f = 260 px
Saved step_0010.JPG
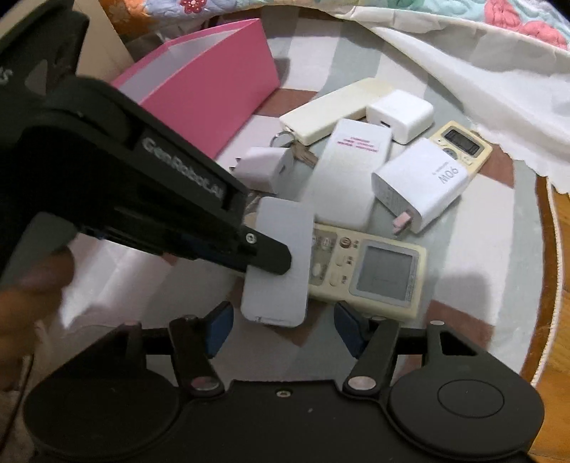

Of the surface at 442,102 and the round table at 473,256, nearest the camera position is the round table at 473,256.
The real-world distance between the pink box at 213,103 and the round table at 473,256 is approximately 27.8 cm.
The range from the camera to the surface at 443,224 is 17.6 cm.
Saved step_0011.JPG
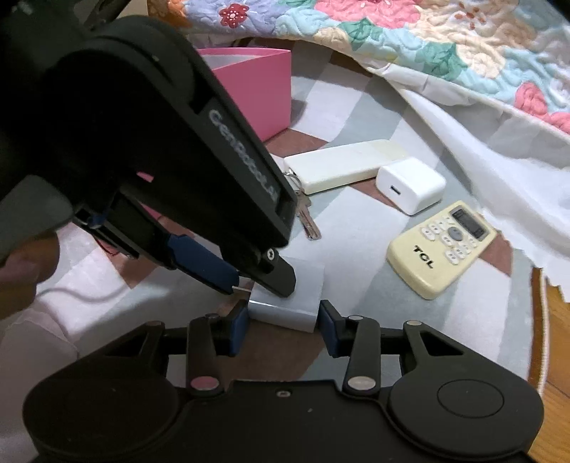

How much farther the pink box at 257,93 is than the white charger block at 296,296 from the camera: 11.7 cm.
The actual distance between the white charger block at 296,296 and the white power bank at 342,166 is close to 16.4 cm.
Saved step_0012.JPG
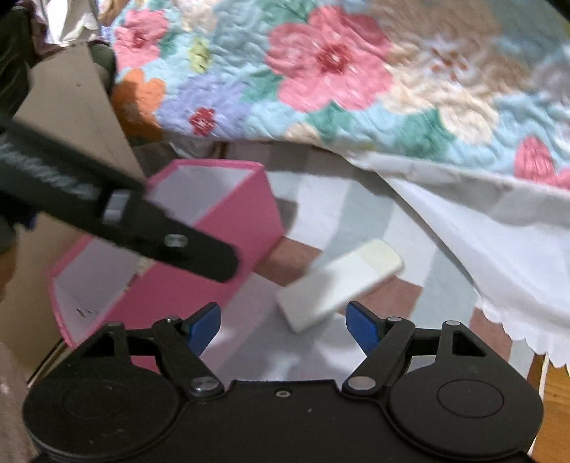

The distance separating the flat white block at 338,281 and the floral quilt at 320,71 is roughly 24.2 cm.
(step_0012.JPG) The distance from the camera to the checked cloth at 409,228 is 29.1 cm.
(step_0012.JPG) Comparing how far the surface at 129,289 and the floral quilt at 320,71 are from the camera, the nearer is the surface at 129,289.
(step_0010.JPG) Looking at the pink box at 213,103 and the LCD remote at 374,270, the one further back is the pink box.
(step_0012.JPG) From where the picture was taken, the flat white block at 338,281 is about 26.8 cm away.
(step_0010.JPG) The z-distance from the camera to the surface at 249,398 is 5.2 cm.
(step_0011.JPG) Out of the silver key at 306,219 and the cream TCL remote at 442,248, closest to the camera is the cream TCL remote.
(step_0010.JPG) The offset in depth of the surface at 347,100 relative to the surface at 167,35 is -7.2 cm.
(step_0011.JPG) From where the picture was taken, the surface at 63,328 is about 15.6 cm away.
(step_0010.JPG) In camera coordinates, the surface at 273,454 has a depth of 3.7 cm.
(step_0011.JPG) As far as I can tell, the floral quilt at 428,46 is 20.5 cm from the camera.
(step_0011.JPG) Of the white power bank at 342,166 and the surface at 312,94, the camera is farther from the surface at 312,94.
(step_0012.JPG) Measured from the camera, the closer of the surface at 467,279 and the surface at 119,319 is the surface at 119,319.
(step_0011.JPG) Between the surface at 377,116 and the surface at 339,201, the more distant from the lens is the surface at 377,116.
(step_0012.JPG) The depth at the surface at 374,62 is 22.4 cm.
